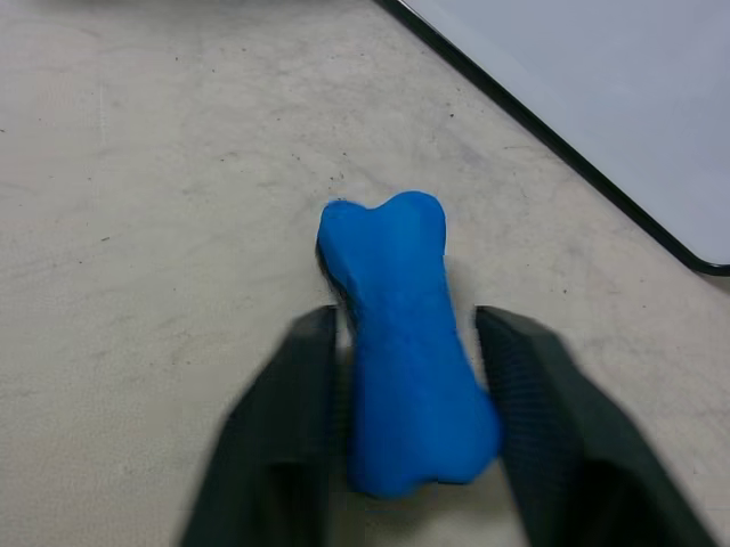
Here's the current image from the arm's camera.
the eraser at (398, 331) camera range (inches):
3.6
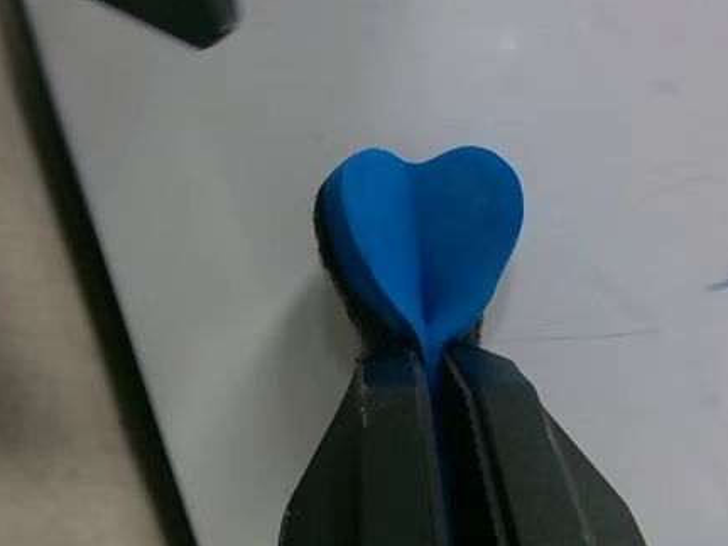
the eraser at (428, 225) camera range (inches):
4.3
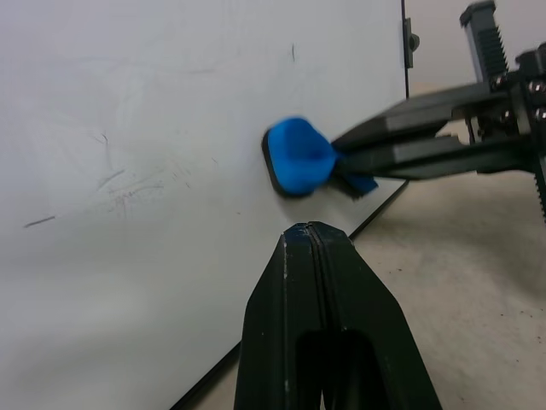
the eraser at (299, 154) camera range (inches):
5.6
